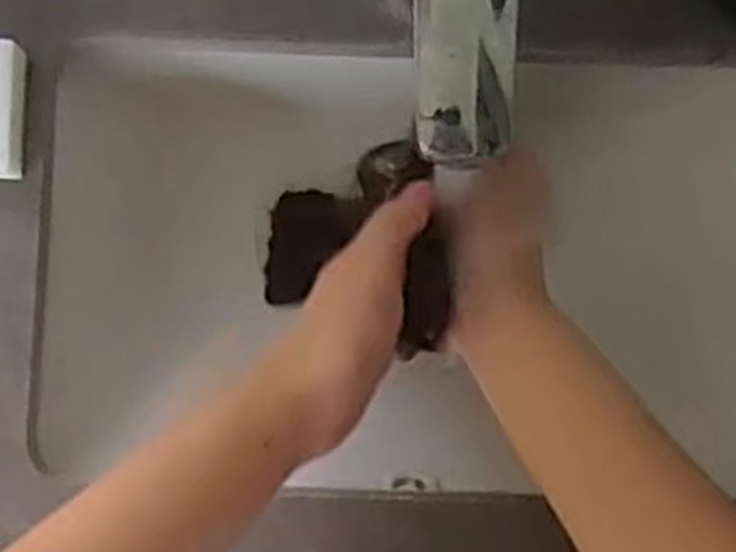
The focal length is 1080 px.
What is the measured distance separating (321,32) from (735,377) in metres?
0.270

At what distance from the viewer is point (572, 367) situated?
408mm

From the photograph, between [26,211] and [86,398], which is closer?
[26,211]

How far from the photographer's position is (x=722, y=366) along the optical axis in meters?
0.560

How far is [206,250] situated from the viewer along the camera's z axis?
604 mm

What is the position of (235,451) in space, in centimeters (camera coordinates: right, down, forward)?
(-4.4, 5.8, 36.3)

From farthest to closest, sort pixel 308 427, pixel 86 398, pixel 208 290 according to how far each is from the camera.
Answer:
pixel 208 290 → pixel 86 398 → pixel 308 427

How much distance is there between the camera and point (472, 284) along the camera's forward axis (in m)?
0.425

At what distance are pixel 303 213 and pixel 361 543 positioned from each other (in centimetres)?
20.9

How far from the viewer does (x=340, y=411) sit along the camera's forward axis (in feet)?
1.253

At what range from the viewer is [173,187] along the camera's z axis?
59.3 centimetres

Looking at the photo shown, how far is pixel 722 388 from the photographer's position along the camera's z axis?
21.74 inches

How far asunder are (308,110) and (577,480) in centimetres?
28.7

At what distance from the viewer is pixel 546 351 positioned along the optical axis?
41.1cm

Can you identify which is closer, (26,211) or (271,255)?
(26,211)

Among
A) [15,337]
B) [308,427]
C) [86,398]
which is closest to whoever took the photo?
[308,427]

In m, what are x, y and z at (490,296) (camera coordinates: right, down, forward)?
(0.048, 0.008, 0.421)

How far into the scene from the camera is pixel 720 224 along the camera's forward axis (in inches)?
24.42

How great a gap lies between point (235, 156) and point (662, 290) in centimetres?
25.3

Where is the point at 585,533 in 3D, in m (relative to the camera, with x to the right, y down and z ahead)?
(0.080, 0.094, 0.400)

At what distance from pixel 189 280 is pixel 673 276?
0.273 metres

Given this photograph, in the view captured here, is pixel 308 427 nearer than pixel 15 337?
Yes

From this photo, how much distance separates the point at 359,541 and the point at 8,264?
0.204 meters
